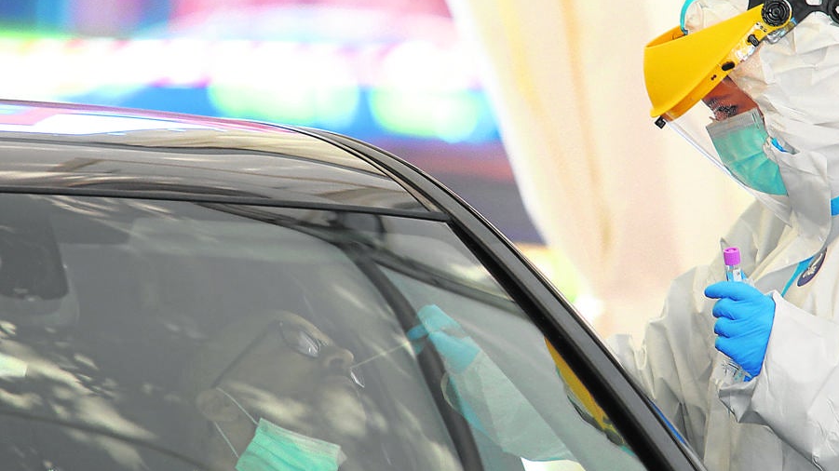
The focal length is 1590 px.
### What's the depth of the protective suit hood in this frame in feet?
7.2 feet.

